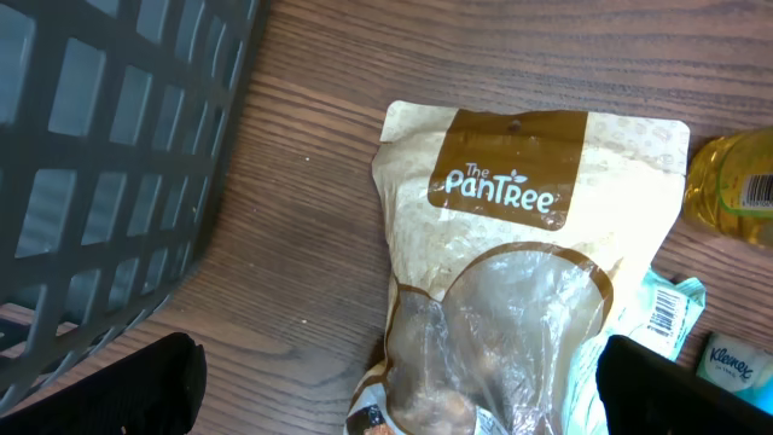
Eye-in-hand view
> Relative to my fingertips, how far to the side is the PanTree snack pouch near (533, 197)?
Right by 7.2 centimetres.
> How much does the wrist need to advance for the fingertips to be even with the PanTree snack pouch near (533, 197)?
10.6 centimetres.
